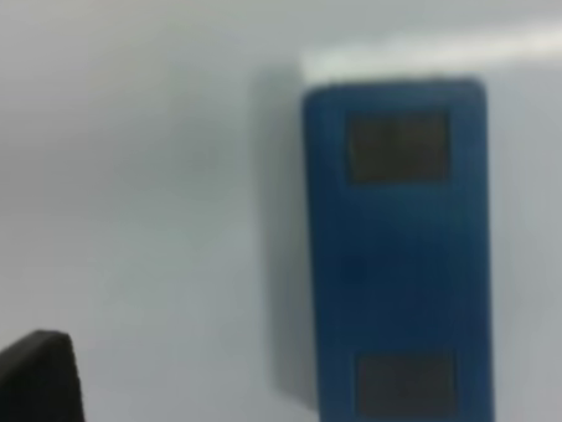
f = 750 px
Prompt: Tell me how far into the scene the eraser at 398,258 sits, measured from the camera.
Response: 20.5cm.

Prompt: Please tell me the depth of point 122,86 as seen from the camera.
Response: 21.9cm.

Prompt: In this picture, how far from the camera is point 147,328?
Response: 23.4cm.

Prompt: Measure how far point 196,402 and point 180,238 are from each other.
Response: 5.2cm.

